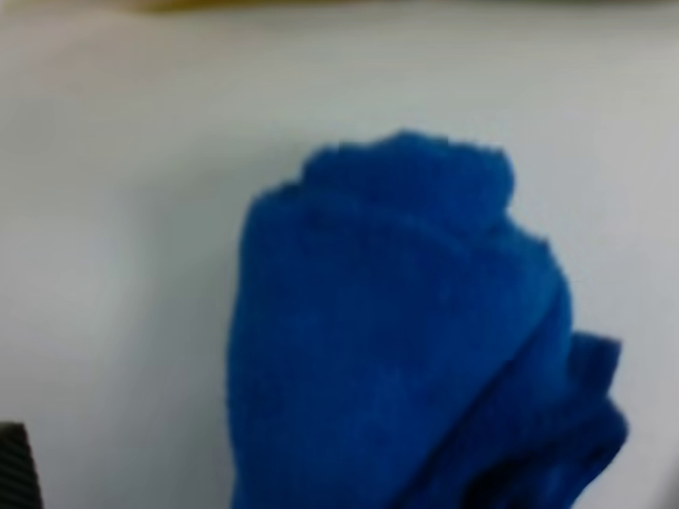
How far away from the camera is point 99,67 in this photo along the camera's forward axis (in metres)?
0.150

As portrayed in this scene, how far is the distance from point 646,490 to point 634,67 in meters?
0.073

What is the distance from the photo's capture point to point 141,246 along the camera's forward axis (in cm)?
14.6

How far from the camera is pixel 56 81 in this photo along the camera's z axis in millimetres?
150

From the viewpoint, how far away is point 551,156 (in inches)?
5.71

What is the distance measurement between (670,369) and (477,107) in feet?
0.181

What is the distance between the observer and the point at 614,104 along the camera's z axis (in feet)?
0.479

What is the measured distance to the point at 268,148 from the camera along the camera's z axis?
0.484 feet

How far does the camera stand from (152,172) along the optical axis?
14.8 centimetres

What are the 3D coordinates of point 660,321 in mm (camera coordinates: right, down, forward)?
(54, 11, 141)

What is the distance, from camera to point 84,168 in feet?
0.486

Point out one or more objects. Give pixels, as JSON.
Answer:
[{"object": "cloth", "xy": [407, 360]}]

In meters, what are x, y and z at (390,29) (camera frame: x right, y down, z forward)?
(0.009, -0.041, 0.149)

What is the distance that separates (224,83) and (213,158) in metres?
0.014
